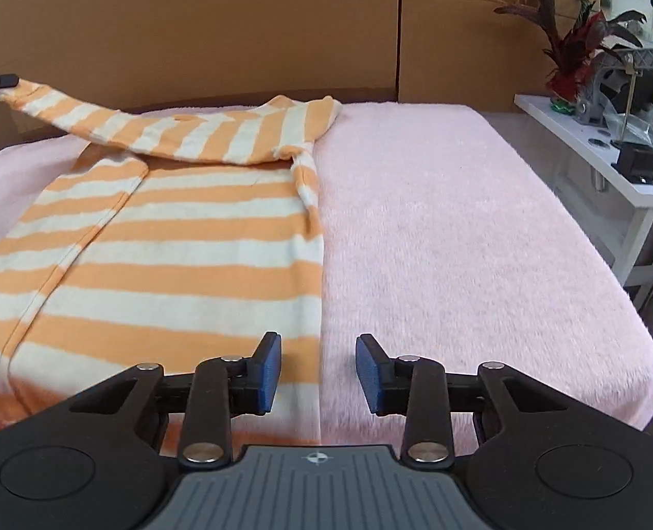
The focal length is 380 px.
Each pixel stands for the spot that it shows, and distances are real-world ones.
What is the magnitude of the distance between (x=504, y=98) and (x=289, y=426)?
1.704 feet

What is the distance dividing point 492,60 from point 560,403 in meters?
0.508

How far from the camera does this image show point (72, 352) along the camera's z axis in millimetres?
169

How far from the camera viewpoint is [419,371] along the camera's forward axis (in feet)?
0.297

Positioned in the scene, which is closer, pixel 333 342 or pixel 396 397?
pixel 396 397

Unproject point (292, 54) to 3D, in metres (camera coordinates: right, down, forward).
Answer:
(-0.042, -0.265, 0.431)

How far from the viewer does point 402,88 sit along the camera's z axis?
46.3 cm

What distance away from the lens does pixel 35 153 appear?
1.352 feet

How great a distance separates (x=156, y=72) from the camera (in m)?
0.435

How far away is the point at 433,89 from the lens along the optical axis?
46.4cm

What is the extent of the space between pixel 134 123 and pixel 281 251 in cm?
26.5

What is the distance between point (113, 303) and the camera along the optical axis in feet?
0.645

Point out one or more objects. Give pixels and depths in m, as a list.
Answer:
- shirt (171,242): 0.238 m
- pink blanket (443,221): 0.245 m

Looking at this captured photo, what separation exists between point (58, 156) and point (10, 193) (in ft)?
0.281

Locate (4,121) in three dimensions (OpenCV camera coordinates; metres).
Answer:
(-0.555, -0.243, 0.452)

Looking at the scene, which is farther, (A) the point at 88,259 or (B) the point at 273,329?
(A) the point at 88,259

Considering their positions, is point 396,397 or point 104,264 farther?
point 104,264

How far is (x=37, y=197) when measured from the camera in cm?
31.1
